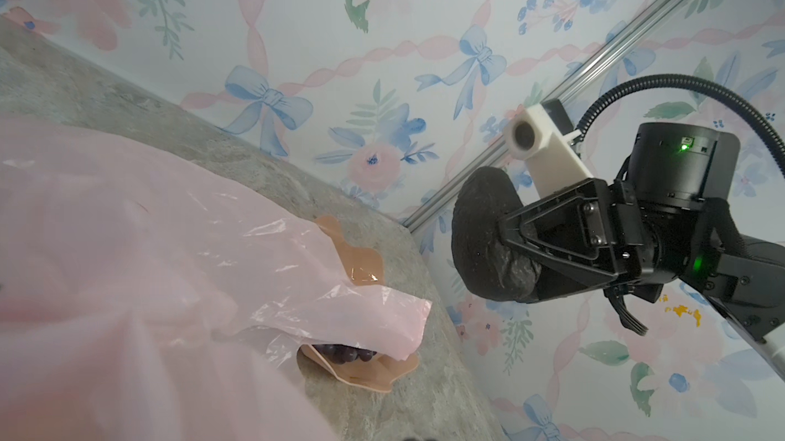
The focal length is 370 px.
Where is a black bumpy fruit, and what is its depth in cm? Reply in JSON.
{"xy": [489, 238], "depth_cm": 24.2}
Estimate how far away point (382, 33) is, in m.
0.615
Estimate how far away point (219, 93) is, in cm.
56.7
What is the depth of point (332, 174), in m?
0.794
